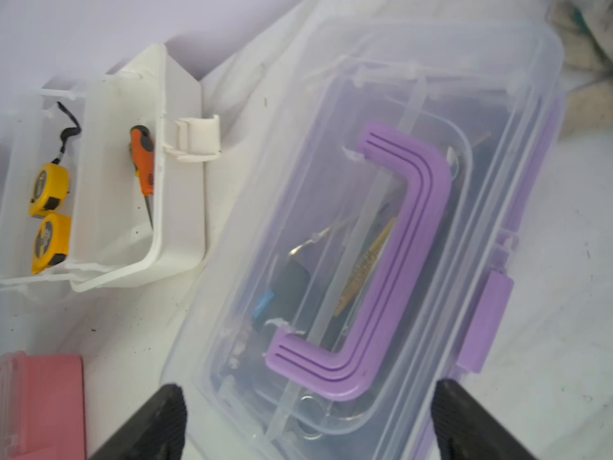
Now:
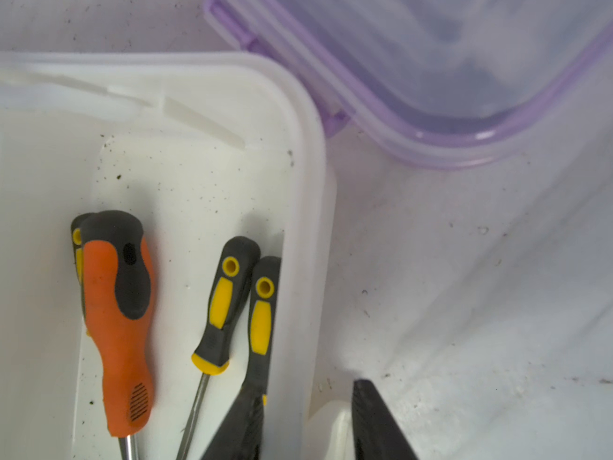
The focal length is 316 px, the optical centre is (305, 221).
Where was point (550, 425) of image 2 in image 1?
out of view
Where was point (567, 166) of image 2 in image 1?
out of view
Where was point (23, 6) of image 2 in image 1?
[278, 203]
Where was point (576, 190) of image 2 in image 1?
out of view
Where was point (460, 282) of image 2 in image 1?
[570, 434]
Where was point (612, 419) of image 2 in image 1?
out of view
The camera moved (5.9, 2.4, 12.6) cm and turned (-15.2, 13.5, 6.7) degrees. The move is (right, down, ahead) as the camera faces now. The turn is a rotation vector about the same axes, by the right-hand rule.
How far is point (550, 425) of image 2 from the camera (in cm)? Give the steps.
Match in image 1: out of view, so can't triangulate
Depth ≈ 12.6 cm
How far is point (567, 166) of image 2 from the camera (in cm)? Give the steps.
Match in image 1: out of view, so can't triangulate
Depth ≈ 12.4 cm
